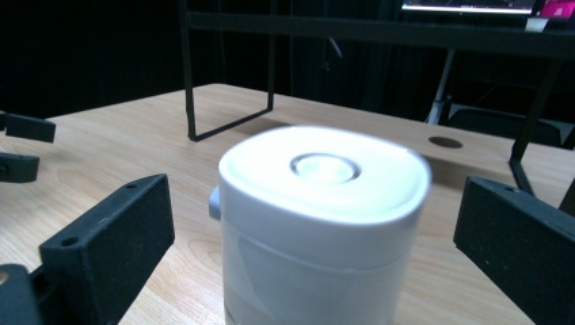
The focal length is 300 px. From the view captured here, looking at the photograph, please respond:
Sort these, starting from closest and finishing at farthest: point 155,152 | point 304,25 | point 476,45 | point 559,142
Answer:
point 476,45 < point 304,25 < point 155,152 < point 559,142

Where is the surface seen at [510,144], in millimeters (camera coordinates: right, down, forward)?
(368, -30, 482)

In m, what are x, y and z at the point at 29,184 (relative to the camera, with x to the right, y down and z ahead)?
(-0.263, 0.023, 0.299)

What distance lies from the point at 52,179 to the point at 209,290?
237 mm

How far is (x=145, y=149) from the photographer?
390 mm

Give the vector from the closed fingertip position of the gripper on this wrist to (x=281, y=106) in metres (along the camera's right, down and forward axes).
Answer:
(-0.020, -0.123, 0.500)

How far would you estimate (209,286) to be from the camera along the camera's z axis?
0.660ft

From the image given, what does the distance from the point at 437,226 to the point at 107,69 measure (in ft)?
4.035

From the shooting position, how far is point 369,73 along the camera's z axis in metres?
1.916

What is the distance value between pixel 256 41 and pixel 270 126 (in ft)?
3.662

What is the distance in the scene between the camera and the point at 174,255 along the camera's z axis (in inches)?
8.83

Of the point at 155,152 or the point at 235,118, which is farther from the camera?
the point at 235,118

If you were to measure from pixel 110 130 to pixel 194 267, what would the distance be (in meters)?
0.325

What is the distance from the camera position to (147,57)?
47.84 inches

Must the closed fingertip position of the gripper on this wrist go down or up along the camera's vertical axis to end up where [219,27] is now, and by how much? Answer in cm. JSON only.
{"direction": "up", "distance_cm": 15.4}

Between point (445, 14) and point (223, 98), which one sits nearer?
point (223, 98)

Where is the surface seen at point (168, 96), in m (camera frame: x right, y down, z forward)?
(-0.253, -0.140, 0.630)

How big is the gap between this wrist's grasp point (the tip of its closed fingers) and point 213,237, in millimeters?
159

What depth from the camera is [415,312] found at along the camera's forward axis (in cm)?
19.1

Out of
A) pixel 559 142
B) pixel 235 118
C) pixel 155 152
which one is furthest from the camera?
pixel 559 142

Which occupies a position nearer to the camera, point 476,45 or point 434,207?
point 476,45

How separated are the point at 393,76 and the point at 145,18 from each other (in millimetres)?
1439

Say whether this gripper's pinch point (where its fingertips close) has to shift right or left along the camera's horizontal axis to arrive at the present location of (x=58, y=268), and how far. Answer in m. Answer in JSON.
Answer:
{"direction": "left", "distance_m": 0.052}

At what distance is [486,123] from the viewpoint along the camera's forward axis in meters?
1.190

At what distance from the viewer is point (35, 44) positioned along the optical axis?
90.2cm

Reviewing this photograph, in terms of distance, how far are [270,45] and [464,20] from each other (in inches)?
56.59

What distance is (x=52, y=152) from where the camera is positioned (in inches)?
14.43
